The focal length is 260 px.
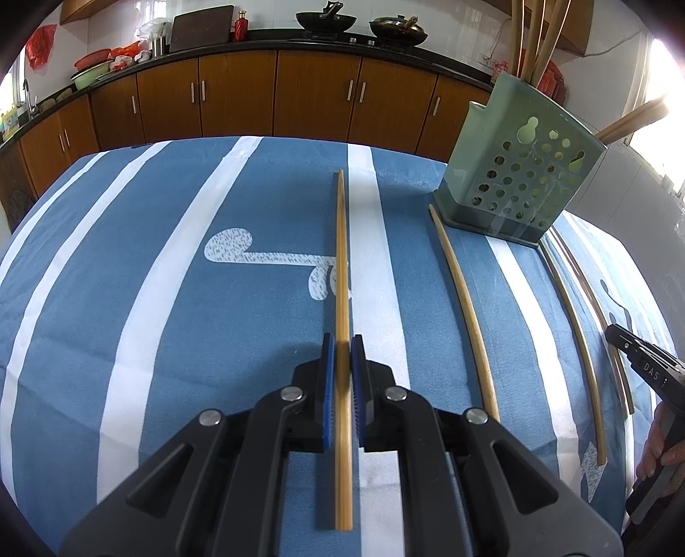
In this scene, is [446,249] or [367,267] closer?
[367,267]

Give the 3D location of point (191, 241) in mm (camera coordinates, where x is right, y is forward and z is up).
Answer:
(-104, 159, 26)

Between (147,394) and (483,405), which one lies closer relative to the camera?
(147,394)

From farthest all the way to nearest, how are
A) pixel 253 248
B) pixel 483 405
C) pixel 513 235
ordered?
pixel 513 235
pixel 253 248
pixel 483 405

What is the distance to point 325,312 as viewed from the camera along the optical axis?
0.469 feet

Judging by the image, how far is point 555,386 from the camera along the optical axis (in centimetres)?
12.8

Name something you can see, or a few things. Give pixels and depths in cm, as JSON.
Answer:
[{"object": "holder", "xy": [519, 171], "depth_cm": 16.5}]

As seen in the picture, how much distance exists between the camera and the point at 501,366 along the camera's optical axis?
0.135 m

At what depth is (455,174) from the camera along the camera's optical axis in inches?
7.97

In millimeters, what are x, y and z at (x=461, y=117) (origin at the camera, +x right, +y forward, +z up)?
(630, 1087, 852)

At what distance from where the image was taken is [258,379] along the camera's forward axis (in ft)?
0.371

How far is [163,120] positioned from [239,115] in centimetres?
43.6

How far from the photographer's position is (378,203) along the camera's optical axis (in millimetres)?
218

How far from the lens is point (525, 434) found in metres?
0.106

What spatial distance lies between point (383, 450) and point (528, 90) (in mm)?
216

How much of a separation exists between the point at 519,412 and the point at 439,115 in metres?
1.397

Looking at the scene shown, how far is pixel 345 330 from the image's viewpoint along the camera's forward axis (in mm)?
133

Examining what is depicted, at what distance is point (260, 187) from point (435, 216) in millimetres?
152
